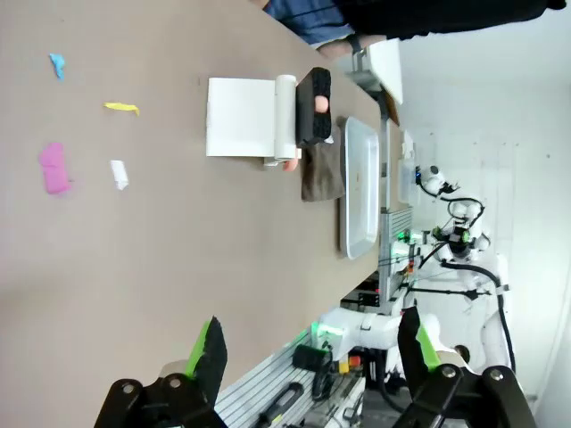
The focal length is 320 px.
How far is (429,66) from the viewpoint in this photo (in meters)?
3.201

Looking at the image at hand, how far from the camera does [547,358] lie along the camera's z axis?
2728mm

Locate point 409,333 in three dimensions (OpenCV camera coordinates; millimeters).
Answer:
(48, 44, 113)

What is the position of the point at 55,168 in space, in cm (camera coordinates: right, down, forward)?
(-19.8, -4.3, 22.8)

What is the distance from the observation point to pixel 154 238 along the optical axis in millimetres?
329

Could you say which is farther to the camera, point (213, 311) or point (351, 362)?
point (351, 362)

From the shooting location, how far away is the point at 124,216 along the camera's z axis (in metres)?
0.294

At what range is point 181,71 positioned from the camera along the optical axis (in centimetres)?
34.3

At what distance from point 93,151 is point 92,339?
17.9cm

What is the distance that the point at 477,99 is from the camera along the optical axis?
2.983 metres

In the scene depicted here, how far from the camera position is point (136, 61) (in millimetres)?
289

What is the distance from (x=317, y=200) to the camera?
2.091 feet

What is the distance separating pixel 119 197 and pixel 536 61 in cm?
404.8

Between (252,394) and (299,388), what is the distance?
0.712 feet

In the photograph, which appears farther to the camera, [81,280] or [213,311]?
[213,311]

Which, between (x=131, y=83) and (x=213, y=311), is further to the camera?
(x=213, y=311)

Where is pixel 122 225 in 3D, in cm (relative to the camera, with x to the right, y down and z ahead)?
(-16.1, 0.6, 29.3)

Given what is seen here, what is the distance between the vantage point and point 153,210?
32.6 centimetres

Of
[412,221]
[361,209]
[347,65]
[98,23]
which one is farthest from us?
[412,221]

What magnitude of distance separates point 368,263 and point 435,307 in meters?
2.977

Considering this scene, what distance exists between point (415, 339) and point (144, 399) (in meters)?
0.094

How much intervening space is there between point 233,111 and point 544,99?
3789mm

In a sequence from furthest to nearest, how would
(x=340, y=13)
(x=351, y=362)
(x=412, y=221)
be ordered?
1. (x=412, y=221)
2. (x=351, y=362)
3. (x=340, y=13)
